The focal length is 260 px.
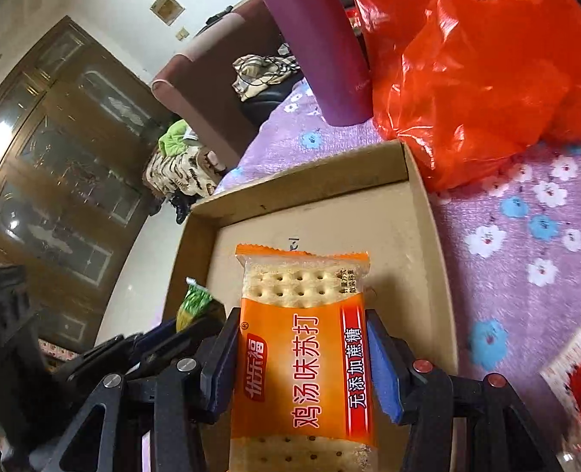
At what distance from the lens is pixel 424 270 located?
145mm

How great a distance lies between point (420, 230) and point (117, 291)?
9.847ft

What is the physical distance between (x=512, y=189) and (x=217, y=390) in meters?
0.198

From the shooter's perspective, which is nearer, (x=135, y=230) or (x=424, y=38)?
(x=424, y=38)

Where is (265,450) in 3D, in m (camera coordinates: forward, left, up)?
(0.071, 0.010, -0.077)

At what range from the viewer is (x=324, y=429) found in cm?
7.6

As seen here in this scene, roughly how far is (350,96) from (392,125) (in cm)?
7.3

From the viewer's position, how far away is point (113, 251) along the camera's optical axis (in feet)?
8.048

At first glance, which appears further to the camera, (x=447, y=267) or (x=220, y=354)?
(x=447, y=267)

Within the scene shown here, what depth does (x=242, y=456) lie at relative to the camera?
7.0cm

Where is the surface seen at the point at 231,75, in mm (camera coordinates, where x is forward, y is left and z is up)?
(1082, 293, 777)

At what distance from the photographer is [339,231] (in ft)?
0.628

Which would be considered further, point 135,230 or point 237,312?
point 135,230

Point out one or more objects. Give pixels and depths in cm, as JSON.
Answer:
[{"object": "orange cracker pack", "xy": [306, 361], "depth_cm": 9.3}, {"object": "box", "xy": [431, 224], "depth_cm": 12.3}, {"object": "green packet", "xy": [195, 301], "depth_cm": 15.4}]

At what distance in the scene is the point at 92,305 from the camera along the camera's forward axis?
2.239 m

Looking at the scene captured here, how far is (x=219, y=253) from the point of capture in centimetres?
25.1

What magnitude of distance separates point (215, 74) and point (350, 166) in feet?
3.838

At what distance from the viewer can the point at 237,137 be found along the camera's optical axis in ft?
4.031
